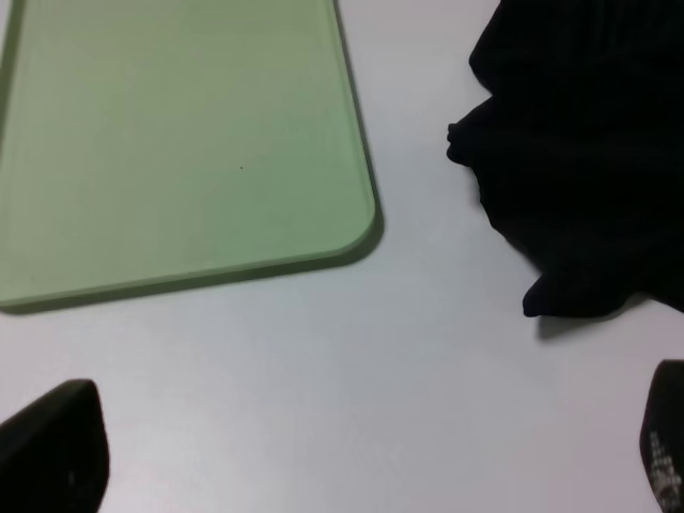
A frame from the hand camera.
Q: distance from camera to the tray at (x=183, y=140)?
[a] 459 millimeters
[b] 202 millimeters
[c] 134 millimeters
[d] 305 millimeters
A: [a] 459 millimeters
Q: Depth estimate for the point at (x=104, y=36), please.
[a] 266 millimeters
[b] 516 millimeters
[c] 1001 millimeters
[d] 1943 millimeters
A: [b] 516 millimeters
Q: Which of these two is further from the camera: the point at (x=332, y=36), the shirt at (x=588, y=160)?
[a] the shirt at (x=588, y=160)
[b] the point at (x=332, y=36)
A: [b] the point at (x=332, y=36)
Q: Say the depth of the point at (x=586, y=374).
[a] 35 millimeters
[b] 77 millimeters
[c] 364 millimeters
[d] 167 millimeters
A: [c] 364 millimeters
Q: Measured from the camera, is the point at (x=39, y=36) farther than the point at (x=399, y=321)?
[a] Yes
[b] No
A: [a] Yes
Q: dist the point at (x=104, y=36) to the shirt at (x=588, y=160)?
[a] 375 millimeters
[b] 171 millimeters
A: [a] 375 millimeters
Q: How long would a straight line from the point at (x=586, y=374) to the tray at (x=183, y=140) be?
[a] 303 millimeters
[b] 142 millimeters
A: [a] 303 millimeters
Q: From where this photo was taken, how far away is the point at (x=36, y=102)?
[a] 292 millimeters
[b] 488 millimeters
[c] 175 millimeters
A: [b] 488 millimeters
